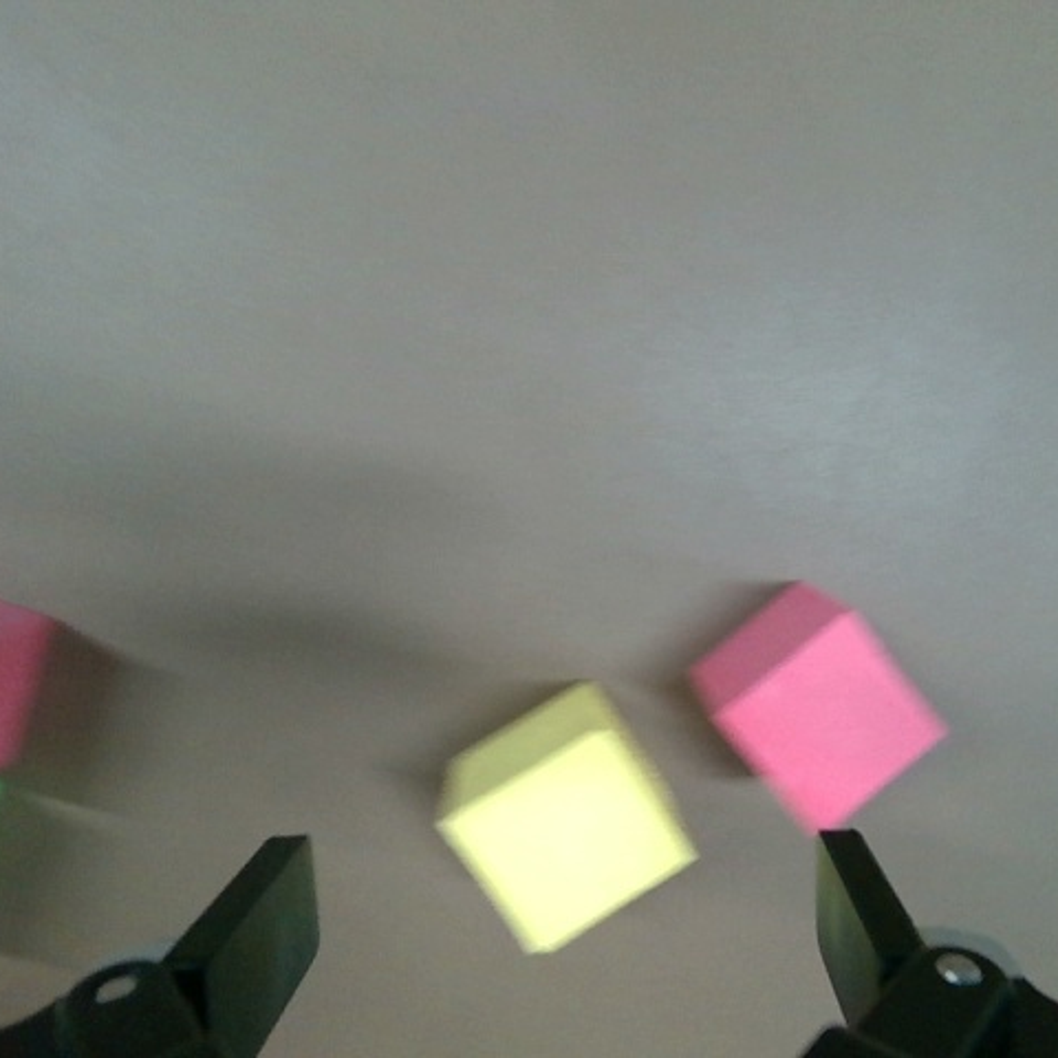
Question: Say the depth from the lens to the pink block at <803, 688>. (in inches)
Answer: Looks like 11.7 in.

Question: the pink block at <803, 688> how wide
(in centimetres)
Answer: Looks like 7.9 cm.

